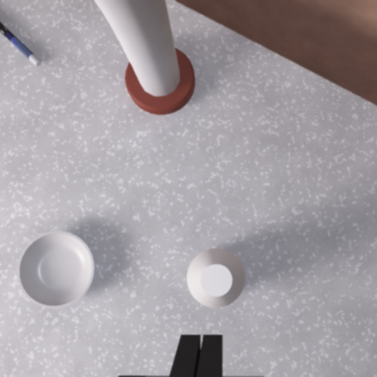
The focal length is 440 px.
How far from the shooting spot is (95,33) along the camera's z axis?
605 millimetres

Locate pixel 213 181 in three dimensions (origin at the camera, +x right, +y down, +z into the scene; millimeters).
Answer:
(32, -10, 567)

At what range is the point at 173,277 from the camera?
553mm

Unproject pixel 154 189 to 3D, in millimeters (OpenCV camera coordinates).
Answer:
(-43, 2, 570)

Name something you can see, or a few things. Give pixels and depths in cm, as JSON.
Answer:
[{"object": "bottle", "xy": [216, 277], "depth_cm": 41.5}, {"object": "pencil", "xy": [6, 32], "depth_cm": 60.2}, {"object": "bowl", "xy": [55, 269], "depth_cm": 55.9}]

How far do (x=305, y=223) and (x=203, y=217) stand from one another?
131 millimetres

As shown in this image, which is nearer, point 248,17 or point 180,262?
point 180,262

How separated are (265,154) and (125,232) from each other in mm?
206

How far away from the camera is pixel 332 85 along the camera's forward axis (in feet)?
1.891

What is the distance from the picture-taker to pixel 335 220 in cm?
55.1

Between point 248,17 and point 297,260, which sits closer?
point 297,260

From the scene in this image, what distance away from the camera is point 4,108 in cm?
59.7

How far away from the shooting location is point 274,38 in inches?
32.05

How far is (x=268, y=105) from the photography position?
578mm

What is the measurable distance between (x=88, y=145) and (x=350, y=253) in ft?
1.193

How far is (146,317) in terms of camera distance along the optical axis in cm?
54.8

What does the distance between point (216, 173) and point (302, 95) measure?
156mm
